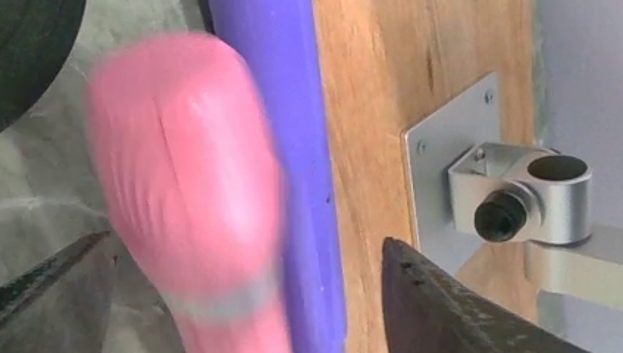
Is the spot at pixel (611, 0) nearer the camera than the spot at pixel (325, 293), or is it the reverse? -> the spot at pixel (325, 293)
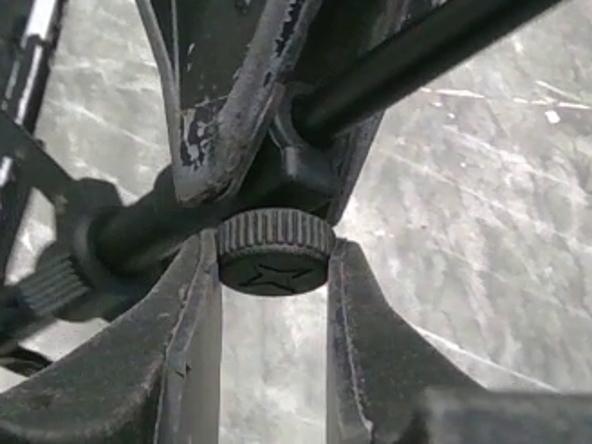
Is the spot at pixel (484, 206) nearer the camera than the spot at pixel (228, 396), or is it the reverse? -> the spot at pixel (228, 396)
